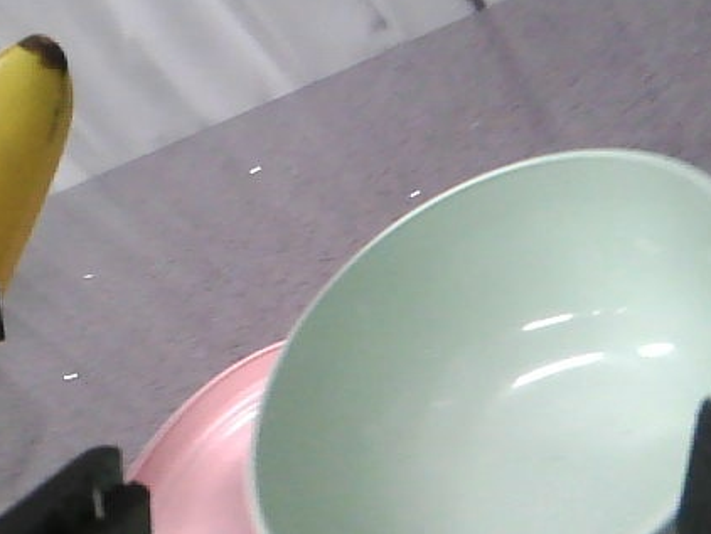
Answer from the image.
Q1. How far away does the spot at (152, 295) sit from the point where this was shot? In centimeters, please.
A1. 71.4 cm

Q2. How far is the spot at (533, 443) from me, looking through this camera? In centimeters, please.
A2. 35.4 cm

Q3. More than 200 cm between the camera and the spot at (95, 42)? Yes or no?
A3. no

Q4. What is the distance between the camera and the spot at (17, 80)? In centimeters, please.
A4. 26.8 cm

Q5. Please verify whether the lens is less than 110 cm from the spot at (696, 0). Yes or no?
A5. yes

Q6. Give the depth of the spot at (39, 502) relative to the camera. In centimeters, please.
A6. 9.6 cm

